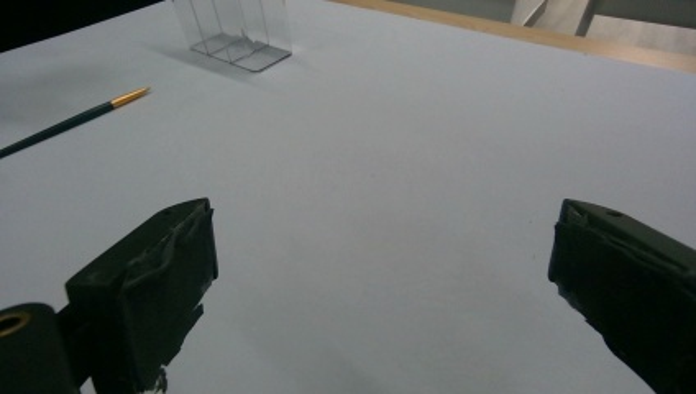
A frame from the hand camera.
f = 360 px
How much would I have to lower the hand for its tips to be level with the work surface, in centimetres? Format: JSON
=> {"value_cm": 9.2}
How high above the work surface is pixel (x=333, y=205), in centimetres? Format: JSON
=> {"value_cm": 0.0}
